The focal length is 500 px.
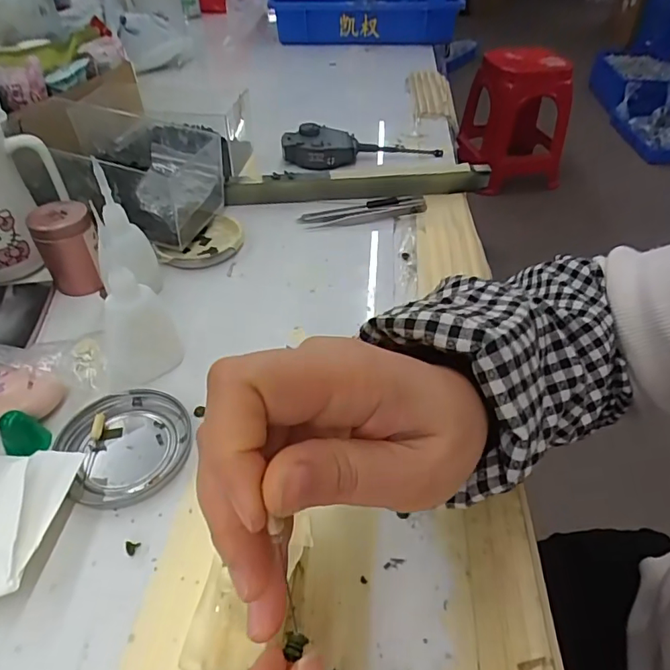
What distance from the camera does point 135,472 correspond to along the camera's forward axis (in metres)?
0.293

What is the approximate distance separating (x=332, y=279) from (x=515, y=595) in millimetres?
272

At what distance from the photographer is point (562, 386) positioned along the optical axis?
241 mm

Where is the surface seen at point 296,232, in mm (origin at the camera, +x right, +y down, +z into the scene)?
(-37, -99, 480)

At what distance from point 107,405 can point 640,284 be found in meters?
0.340

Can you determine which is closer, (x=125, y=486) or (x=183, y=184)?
(x=125, y=486)

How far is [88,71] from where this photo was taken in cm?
56.4

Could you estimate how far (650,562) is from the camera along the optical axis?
406 millimetres

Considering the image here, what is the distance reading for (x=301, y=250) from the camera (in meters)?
0.460

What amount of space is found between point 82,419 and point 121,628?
0.133m

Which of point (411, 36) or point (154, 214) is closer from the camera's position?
point (154, 214)

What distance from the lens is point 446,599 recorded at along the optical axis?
245mm

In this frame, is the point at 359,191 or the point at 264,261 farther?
the point at 359,191

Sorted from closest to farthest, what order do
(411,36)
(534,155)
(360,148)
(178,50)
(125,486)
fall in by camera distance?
1. (125,486)
2. (360,148)
3. (178,50)
4. (411,36)
5. (534,155)

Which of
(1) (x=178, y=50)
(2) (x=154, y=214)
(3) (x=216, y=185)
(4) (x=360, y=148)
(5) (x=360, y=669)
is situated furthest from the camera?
(1) (x=178, y=50)

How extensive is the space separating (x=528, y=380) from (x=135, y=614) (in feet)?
0.699

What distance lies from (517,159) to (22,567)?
7.307 feet

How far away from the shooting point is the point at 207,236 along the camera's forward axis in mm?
487

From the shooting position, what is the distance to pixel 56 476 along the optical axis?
0.276 metres

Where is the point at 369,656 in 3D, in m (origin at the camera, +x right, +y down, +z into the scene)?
(0.016, 0.147, 0.228)

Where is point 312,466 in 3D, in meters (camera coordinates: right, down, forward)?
(-0.006, 0.036, 0.138)

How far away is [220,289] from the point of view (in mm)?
431

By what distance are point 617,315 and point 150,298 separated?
0.291m
